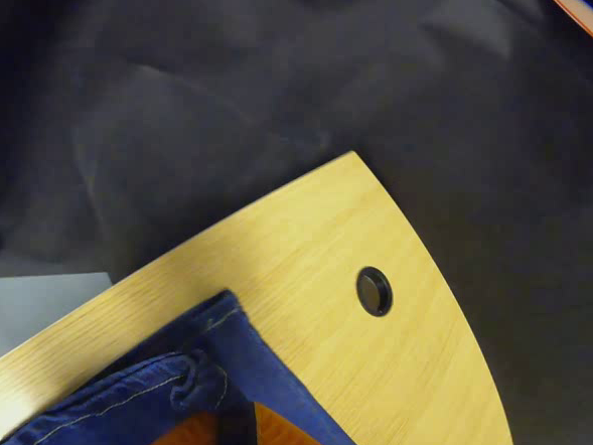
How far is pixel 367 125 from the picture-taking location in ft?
1.345

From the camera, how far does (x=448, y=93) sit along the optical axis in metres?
0.315

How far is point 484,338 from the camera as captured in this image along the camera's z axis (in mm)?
419

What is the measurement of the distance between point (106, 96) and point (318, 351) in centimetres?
45.9

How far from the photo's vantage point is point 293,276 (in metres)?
0.272

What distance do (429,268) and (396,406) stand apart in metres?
0.220

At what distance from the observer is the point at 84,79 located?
1.115 feet

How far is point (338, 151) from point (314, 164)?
44mm

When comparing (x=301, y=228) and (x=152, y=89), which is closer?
(x=301, y=228)

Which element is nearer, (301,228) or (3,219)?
(301,228)

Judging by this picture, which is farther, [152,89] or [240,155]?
[240,155]

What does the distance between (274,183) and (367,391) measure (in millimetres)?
363

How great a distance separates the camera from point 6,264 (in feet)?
1.898

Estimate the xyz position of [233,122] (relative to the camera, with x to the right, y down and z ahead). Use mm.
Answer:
(-84, -165, 435)

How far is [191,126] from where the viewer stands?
0.437 meters

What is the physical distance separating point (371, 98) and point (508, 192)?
209 mm

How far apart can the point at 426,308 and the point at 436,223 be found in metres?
0.131

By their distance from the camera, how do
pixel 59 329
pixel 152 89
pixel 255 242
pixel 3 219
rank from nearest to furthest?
1. pixel 59 329
2. pixel 255 242
3. pixel 152 89
4. pixel 3 219

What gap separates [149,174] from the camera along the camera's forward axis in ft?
1.615

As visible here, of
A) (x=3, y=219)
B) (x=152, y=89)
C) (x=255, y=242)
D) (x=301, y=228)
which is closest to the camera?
(x=255, y=242)

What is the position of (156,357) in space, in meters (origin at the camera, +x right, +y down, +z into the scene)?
(-0.081, 0.089, 0.160)

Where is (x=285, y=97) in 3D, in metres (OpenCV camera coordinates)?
(-0.008, -0.191, 0.404)

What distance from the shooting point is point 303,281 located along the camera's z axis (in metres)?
0.276
